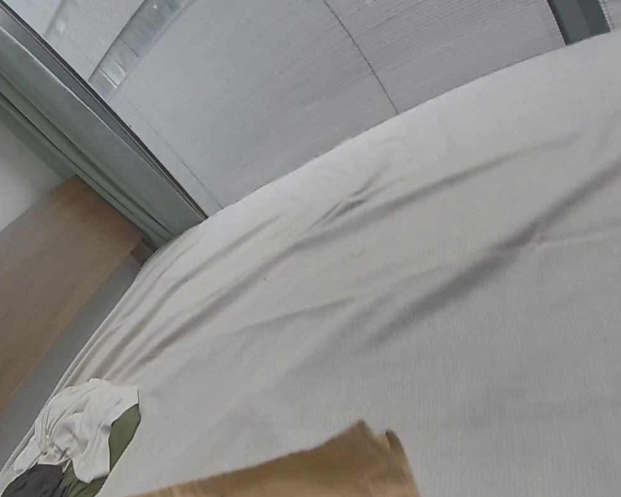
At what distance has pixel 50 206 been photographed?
3.209 ft

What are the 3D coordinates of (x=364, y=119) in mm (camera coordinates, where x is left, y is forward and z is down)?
(-170, 1022, -389)

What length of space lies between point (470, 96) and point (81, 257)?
48.38 inches

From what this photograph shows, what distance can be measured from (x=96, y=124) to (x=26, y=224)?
430 mm

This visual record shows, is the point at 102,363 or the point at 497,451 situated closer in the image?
the point at 497,451

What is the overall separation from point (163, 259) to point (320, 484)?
1034mm

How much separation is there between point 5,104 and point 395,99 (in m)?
1.369

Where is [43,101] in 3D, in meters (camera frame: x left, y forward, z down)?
(0.872, 0.899, -0.589)

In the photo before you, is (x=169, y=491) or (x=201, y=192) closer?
(x=169, y=491)

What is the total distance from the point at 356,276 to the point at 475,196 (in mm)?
162

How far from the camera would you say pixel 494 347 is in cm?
21.2

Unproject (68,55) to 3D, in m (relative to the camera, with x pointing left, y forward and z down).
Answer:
(0.862, 1.022, -0.834)

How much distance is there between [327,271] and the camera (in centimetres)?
40.5

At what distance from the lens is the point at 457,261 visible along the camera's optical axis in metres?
0.298

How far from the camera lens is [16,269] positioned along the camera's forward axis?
0.782m

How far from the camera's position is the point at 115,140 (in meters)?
1.037

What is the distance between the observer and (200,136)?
3.841ft

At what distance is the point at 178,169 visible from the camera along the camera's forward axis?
1208 mm

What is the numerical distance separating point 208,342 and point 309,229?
242 mm

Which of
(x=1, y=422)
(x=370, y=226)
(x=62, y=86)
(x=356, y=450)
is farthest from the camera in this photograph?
(x=62, y=86)

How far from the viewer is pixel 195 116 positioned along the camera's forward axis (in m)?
1.140

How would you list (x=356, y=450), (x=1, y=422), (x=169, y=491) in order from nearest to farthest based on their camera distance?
(x=356, y=450)
(x=169, y=491)
(x=1, y=422)

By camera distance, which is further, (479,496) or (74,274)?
(74,274)
